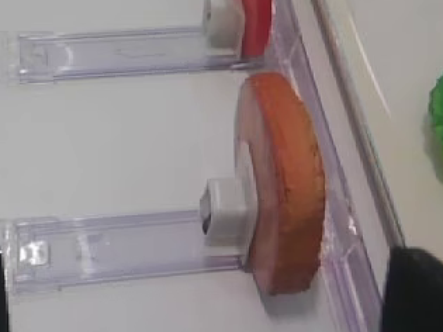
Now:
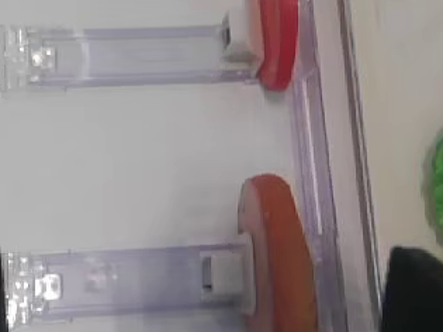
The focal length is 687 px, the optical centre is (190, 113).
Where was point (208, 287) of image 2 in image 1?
[209, 219]
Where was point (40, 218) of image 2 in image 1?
[27, 190]
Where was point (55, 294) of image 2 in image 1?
[42, 260]
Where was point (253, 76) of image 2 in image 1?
[239, 59]
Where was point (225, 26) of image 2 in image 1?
[206, 5]
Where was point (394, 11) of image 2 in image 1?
[367, 11]
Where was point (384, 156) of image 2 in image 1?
[381, 124]
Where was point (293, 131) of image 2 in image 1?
hidden
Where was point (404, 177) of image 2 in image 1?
[405, 142]
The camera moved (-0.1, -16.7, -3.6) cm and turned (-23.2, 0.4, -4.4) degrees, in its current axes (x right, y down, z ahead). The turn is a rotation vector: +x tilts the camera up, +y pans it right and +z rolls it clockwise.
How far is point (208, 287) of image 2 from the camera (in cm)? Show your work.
In image 1: (209, 219)
Lens distortion: small
With the camera's turn undone = (209, 219) rotated by (23.2, -0.4, 4.4) degrees = (207, -62)
Parallax in y = -62 − 287 = -349 px
Pixels from centre = -62 − 113 = -175 px
Depth = (focal length × move down − pixels from centre × move ahead) ÷ parallax = (687 × (-16.7) − (-175) × (-3.6)) ÷ (-349) = (-11472.9 − 630) ÷ (-349) = -12102.9 ÷ (-349) = 34.7 cm
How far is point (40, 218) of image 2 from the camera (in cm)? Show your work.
In image 1: (27, 190)
Lens distortion: small
With the camera's turn undone = (27, 190) rotated by (23.2, -0.4, 4.4) degrees = (20, -108)
Parallax in y = -108 − 218 = -326 px
Pixels from centre = -108 − 113 = -221 px
Depth = (focal length × move down − pixels from centre × move ahead) ÷ parallax = (687 × (-16.7) − (-221) × (-3.6)) ÷ (-326) = (-11472.9 − 795.6) ÷ (-326) = -12268.5 ÷ (-326) = 37.6 cm
